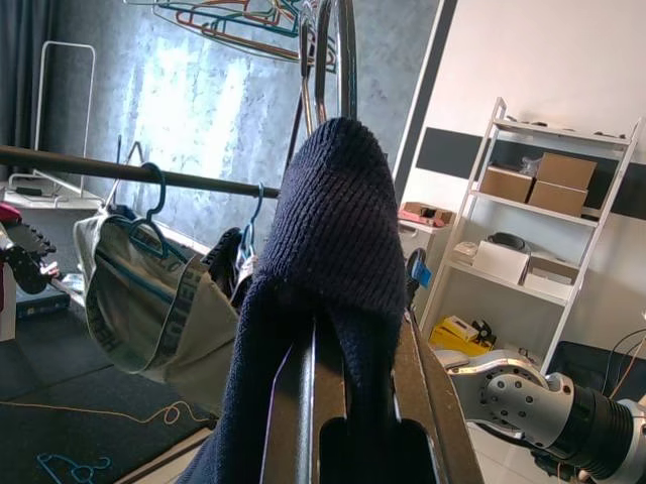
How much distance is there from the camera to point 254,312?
7.7 cm

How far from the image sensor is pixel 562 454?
322mm

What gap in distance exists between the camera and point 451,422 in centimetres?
6.4

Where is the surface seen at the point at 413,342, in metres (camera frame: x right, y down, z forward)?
(0.015, 0.018, 0.073)

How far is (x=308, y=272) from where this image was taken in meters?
0.070

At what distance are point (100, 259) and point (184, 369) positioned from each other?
175mm

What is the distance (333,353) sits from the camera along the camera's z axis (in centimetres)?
7.1

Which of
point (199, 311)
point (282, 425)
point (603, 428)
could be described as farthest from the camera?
point (199, 311)

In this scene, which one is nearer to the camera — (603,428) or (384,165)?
(384,165)

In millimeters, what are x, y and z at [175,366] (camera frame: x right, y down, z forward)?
(-185, 156, 499)

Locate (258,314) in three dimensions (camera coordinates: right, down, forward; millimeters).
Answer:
(-13, 14, 78)

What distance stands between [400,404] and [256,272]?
0.035 meters

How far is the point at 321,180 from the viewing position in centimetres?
7.5

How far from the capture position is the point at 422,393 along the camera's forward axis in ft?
0.216

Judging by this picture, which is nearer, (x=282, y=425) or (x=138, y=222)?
(x=282, y=425)

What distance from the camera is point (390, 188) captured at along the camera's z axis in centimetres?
7.9

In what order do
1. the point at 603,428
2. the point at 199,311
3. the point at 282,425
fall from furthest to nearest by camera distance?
1. the point at 199,311
2. the point at 603,428
3. the point at 282,425

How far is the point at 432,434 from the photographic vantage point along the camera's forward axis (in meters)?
0.062

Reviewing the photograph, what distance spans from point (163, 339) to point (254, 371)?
455 mm

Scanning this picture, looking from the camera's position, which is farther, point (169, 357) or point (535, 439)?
point (169, 357)

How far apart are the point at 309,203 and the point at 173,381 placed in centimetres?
50.8
